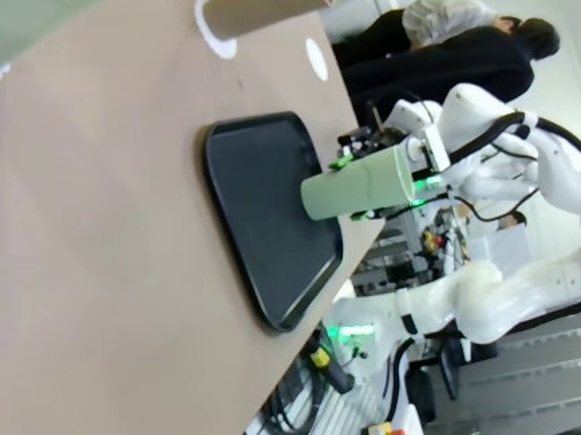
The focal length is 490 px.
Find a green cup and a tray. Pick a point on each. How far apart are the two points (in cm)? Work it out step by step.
Green cup: pixel (360, 189), depth ≈ 69.5 cm
Tray: pixel (264, 214), depth ≈ 61.7 cm
Difference across the image ≈ 14.0 cm
Depth difference = 69.5 - 61.7 = 7.8 cm
Total distance = sqrt(difference across the image^2 + depth difference^2) = sqrt(14.0^2 + 7.8^2) = 16.0 cm
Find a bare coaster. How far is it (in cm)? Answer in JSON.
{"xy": [316, 59], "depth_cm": 98.3}
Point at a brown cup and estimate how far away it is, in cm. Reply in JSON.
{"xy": [271, 3], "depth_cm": 53.5}
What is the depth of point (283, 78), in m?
0.78
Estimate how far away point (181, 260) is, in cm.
45.2
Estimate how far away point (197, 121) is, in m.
0.52
